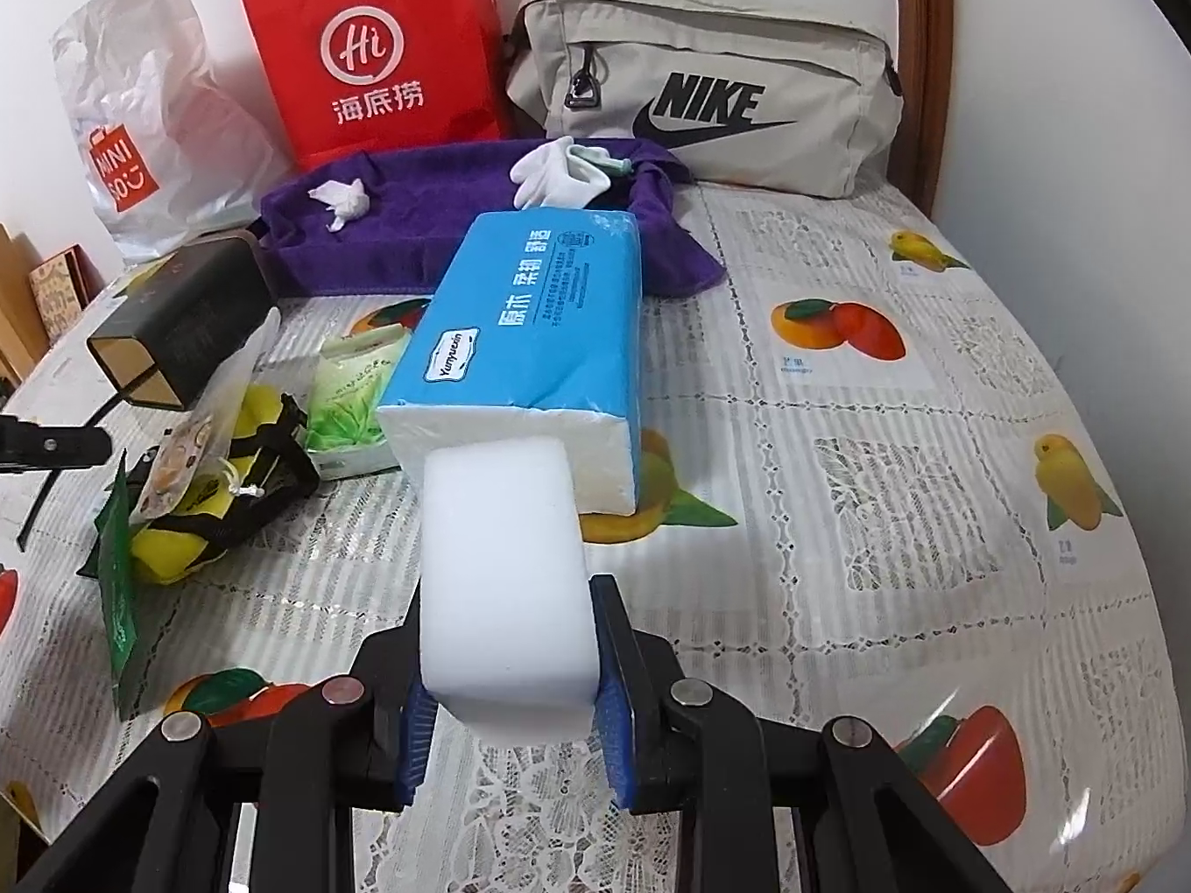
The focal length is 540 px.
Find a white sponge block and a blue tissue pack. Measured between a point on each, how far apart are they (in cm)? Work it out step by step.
White sponge block: pixel (508, 644), depth ≈ 8.2 cm
Blue tissue pack: pixel (523, 344), depth ≈ 18.6 cm
Gap across the image ≈ 6.8 cm
Depth gap = 18.6 - 8.2 = 10.4 cm
Total distance = √(gap across the image² + depth gap²) = √(6.8² + 10.4²) = 12.4 cm
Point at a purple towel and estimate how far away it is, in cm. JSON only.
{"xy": [430, 193], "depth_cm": 44.2}
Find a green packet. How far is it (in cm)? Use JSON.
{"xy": [348, 443], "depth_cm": 22.4}
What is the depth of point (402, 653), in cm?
8.6
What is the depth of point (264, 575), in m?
0.204
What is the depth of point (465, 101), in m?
0.435
